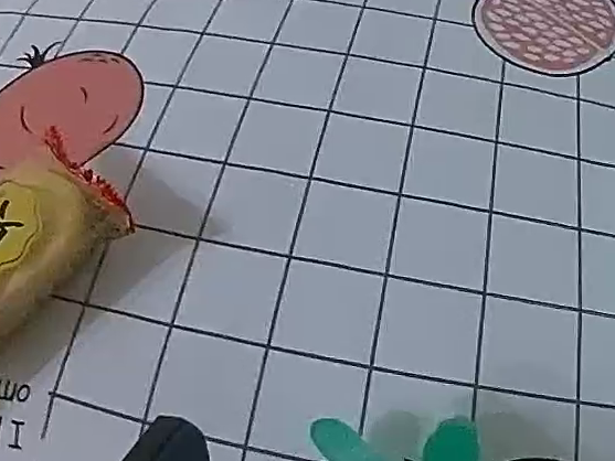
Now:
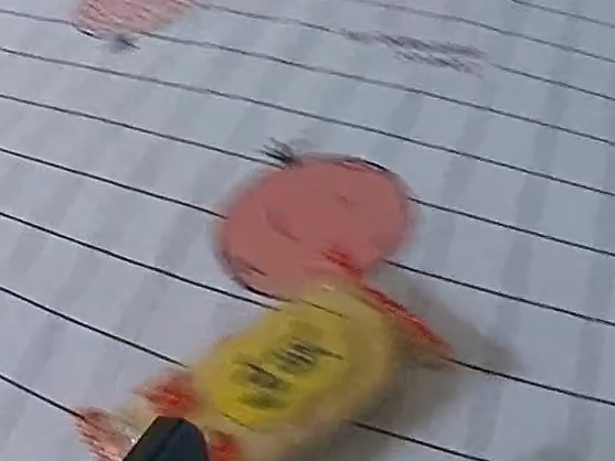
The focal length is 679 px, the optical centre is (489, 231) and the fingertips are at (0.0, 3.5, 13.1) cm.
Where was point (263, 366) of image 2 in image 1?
out of view
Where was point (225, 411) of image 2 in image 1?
out of view
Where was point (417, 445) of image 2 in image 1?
[117, 314]
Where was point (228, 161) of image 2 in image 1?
out of view
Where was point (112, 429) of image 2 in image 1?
out of view
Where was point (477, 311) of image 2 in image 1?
[193, 181]
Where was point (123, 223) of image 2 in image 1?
out of view
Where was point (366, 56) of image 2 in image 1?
out of view
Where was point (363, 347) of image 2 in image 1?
[53, 217]
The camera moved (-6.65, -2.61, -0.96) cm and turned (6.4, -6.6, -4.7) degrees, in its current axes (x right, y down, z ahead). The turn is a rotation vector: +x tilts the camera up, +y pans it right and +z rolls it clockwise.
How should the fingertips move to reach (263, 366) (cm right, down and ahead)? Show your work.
Same point in image 1: out of view, so can't triangulate
Depth ≈ 17.1 cm
Right of the camera ≈ -6.0 cm
Down from the camera ≈ 3.6 cm
Offset = (right, down, depth) − fingertips = (-6.0, 3.6, 17.1) − (0.0, 3.5, 13.1) = (-6.0, 0.1, 4.0) cm
Would the fingertips close on that exact spot? no
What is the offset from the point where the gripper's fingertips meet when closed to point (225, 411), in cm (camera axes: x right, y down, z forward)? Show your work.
Same point in image 1: out of view, so can't triangulate
Depth ≈ 16.2 cm
Right of the camera ≈ -6.8 cm
Down from the camera ≈ 4.7 cm
Offset = (right, down, depth) − fingertips = (-6.8, 4.7, 16.2) − (0.0, 3.5, 13.1) = (-6.8, 1.2, 3.1) cm
Would the fingertips close on that exact spot? no
